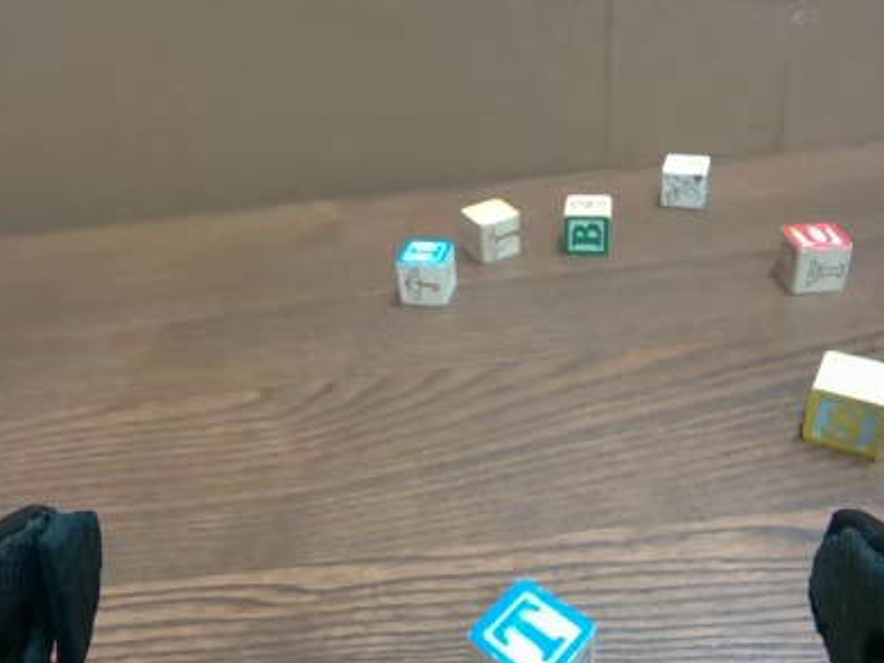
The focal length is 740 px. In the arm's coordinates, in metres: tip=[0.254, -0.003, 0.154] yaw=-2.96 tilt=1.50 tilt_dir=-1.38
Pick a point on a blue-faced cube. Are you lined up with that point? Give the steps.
Blue-faced cube: pixel (530, 636)
Going straight down, the gripper lands: below the image
Gap right in the image ~ 0.022 m
Gap up in the image ~ 0.078 m
Image right, in the arm's axes = (cos(yaw), sin(yaw)) = (cos(-2.96), sin(-2.96)) = (-0.984, -0.181)
Image up, in the arm's axes = (-sin(yaw), cos(yaw)) = (0.181, -0.984)
Move = gap right * image right + gap up * image up = 0.022 * (-0.984, -0.181) + 0.078 * (0.181, -0.984) = (-0.008, -0.081) m
New position = tip + move = (0.254, -0.003) + (-0.008, -0.081) = (0.246, -0.084) m
Length of the move = sqrt((-0.008)**2 + (-0.081)**2) = 0.081 m
Lined up (within 0.02 m)? 0.081 >= 0.02, so no
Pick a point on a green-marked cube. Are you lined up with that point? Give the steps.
Green-marked cube: pixel (586, 207)
Going straight down, the gripper lands: below the image
Gap right in the image ~ 0.096 m
Gap up in the image ~ 0.390 m
Image right, in the arm's axes = (cos(yaw), sin(yaw)) = (cos(-2.96), sin(-2.96)) = (-0.984, -0.181)
Image up, in the arm's axes = (-sin(yaw), cos(yaw)) = (0.181, -0.984)
Move = gap right * image right + gap up * image up = 0.096 * (-0.984, -0.181) + 0.390 * (0.181, -0.984) = (-0.024, -0.401) m
New position = tip + move = (0.254, -0.003) + (-0.024, -0.401) = (0.230, -0.404) m
Length of the move = sqrt((-0.024)**2 + (-0.401)**2) = 0.402 m
Lined up (within 0.02 m)? 0.402 >= 0.02, so no
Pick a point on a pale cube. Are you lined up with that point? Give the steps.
Pale cube: pixel (817, 250)
Going straight down, the gripper lands: below the image
Gap right in the image ~ 0.213 m
Gap up in the image ~ 0.309 m
Image right, in the arm's axes = (cos(yaw), sin(yaw)) = (cos(-2.96), sin(-2.96)) = (-0.984, -0.181)
Image up, in the arm's axes = (-sin(yaw), cos(yaw)) = (0.181, -0.984)
Move = gap right * image right + gap up * image up = 0.213 * (-0.984, -0.181) + 0.309 * (0.181, -0.984) = (-0.154, -0.343) m
New position = tip + move = (0.254, -0.003) + (-0.154, -0.343) = (0.100, -0.346) m
Length of the move = sqrt((-0.154)**2 + (-0.343)**2) = 0.376 m
Lined up (within 0.02 m)? 0.376 >= 0.02, so no
